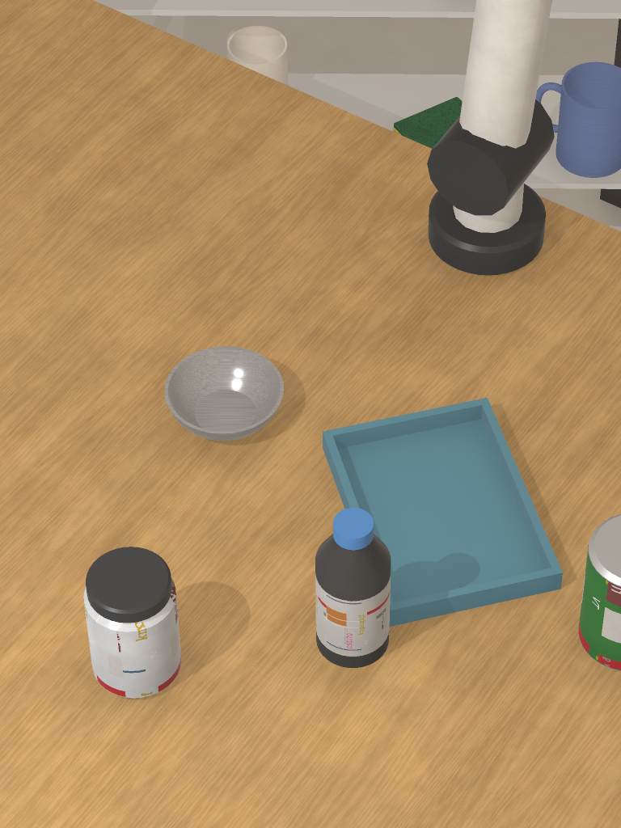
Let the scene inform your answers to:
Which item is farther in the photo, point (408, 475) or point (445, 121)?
point (445, 121)

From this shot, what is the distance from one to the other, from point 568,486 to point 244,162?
484 millimetres

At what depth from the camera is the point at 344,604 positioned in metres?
1.85

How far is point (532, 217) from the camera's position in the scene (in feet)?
7.20

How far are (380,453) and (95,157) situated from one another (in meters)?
0.45

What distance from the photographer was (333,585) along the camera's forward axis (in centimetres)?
183.8

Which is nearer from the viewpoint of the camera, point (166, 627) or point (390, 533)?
point (166, 627)

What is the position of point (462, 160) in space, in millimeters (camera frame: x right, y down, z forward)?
(130, -217, 2114)

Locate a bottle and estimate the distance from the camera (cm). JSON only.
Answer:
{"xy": [352, 592], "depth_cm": 183.7}

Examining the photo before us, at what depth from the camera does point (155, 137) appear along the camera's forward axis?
2.32 m

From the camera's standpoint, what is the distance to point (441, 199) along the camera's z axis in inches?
87.08

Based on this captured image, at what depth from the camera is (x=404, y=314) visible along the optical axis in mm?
2164

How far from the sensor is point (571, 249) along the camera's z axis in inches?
87.29

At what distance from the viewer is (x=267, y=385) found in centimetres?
208.5

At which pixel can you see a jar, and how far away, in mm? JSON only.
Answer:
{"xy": [133, 622], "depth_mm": 1817}

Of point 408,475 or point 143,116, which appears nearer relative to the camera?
point 408,475

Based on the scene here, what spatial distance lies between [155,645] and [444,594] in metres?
0.24

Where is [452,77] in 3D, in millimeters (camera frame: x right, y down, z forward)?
(188, -447, 3277)

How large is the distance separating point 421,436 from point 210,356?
0.19 meters
